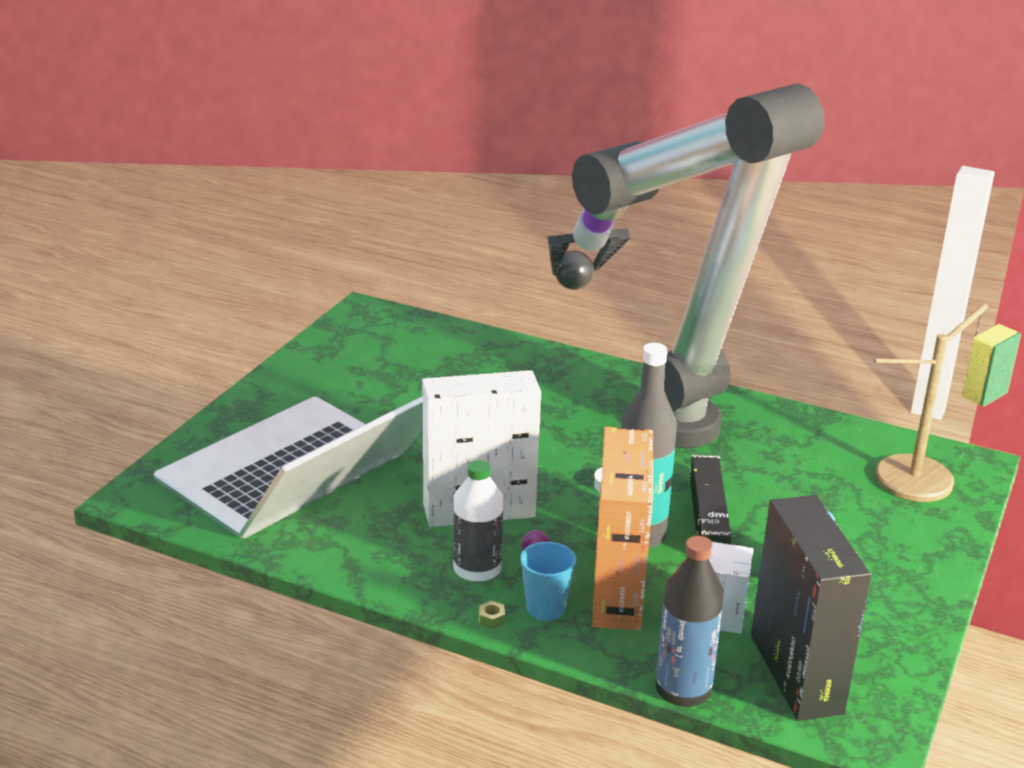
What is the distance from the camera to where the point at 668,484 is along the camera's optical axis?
6.603ft

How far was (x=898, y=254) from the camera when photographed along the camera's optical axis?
15.609ft

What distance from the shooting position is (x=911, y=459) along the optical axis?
2.24m

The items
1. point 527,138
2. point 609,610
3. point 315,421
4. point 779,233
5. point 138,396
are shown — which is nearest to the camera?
point 609,610

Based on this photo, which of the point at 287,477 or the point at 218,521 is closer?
the point at 287,477

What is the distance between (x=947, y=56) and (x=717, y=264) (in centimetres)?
331.7

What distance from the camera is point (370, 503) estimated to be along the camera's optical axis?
2126mm

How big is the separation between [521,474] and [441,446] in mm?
129

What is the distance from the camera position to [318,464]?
77.56 inches

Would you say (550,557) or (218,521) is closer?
(550,557)

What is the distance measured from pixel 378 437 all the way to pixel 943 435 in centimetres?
219.0

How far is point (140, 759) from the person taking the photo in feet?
9.01

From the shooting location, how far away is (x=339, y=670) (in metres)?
2.97

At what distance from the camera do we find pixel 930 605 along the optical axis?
195.5cm

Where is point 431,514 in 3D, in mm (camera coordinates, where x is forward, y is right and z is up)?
(2068, -114, -185)

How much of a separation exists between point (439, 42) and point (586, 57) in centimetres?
51.1

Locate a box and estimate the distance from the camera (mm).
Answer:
[623, 528], 1815 mm

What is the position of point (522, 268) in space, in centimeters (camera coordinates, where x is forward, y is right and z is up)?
(460.0, 3.3, 36.5)
